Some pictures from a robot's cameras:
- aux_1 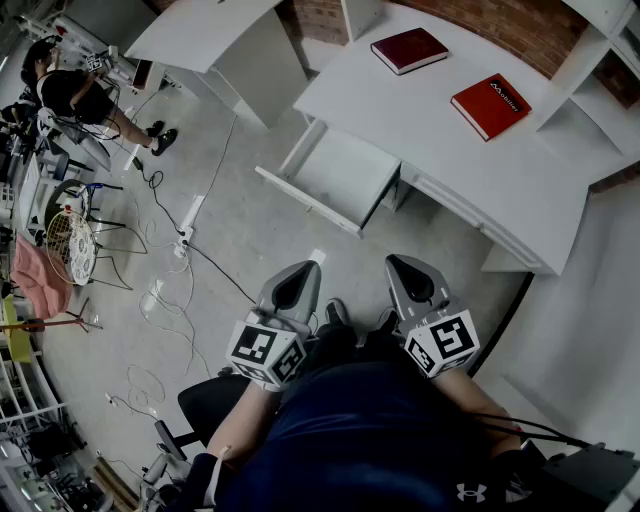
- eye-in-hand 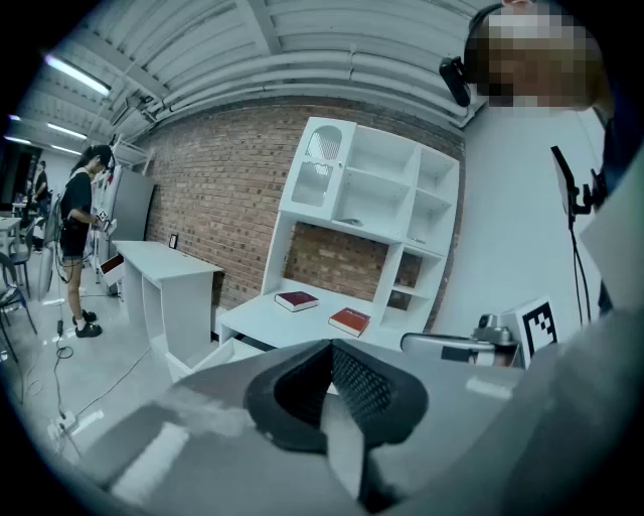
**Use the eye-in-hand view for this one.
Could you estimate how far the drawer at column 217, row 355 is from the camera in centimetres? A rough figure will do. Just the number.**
45

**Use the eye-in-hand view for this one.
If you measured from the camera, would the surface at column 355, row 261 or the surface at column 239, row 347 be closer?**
surface at column 239, row 347

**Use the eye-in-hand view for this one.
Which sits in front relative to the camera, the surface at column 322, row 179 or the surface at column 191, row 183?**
surface at column 322, row 179

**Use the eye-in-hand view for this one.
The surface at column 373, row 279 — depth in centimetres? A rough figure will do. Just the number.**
107

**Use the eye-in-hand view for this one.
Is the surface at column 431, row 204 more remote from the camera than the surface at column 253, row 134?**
No.

